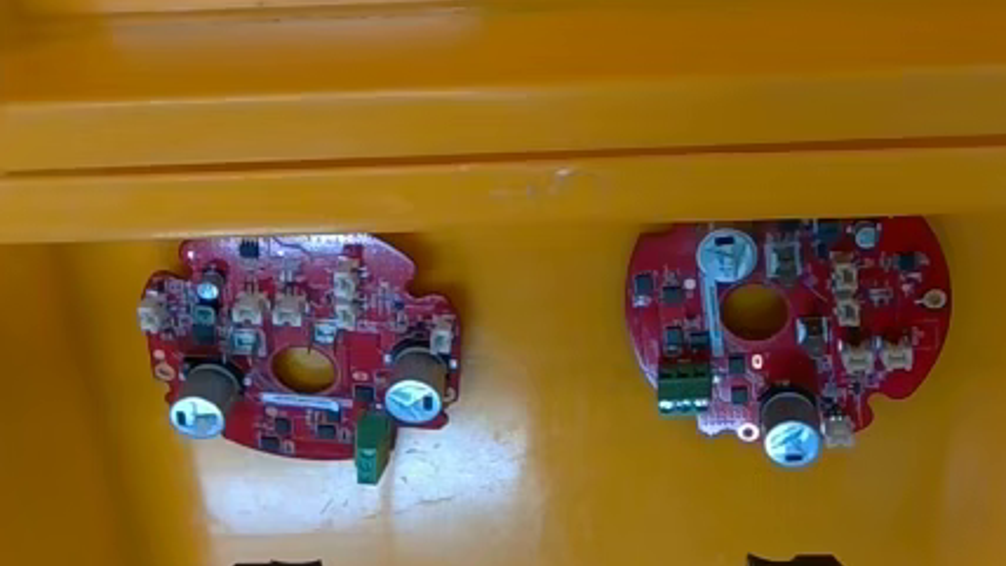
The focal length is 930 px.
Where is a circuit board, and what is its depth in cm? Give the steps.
Pixel: (299, 346)
Endpoints: (149, 347), (459, 347)
Size in the image = 459 - 149 = 310 px
Actual size ≈ 9.1 cm
Depth = focal length · actual size / size in the image = 930 · 9.1 / 310 = 27.3 cm
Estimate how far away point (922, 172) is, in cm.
19.1
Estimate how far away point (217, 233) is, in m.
0.197
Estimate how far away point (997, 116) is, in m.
0.187
